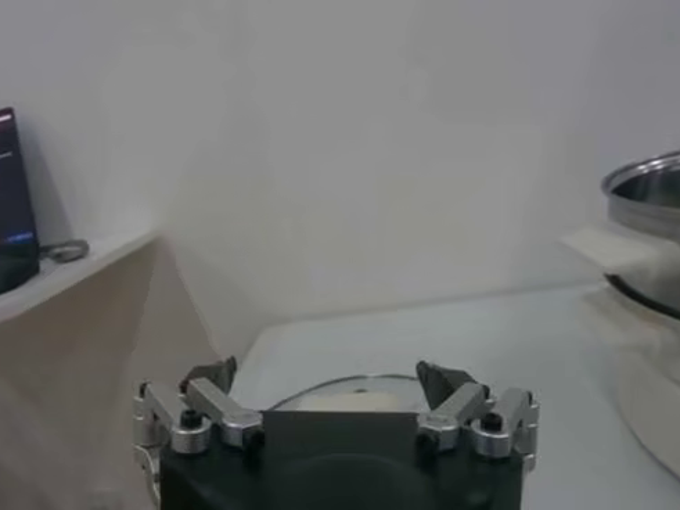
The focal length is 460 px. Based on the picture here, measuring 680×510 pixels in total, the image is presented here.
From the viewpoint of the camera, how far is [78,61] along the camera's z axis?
730mm

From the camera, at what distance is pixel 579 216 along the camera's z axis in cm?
68.1

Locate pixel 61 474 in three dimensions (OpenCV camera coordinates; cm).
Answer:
(-62.3, 49.1, 96.7)

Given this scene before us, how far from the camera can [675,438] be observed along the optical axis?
0.34m

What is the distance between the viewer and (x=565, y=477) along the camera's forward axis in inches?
14.76

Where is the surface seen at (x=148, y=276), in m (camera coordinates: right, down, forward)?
(-0.349, 0.039, 0.809)

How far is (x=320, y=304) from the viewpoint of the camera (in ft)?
2.53

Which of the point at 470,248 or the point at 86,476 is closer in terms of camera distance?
the point at 470,248

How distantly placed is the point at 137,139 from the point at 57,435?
2.218 feet

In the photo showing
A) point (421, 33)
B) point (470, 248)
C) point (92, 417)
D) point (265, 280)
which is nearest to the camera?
point (421, 33)

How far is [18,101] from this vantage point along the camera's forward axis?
761 mm

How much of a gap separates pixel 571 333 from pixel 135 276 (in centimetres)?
70.3

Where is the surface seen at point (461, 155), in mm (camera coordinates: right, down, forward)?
(177, -144, 684)

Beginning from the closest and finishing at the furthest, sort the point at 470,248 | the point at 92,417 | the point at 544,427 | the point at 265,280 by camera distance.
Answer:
the point at 544,427 → the point at 470,248 → the point at 265,280 → the point at 92,417

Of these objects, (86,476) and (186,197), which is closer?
(186,197)

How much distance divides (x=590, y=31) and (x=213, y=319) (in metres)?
0.71

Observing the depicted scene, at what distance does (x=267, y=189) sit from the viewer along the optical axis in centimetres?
73.8

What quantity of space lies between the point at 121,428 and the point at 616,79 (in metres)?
1.05

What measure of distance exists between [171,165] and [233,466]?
69.6 cm

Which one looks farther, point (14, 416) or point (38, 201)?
point (14, 416)

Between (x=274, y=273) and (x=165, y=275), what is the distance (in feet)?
0.68

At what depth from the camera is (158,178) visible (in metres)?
0.76

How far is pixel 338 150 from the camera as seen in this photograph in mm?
706
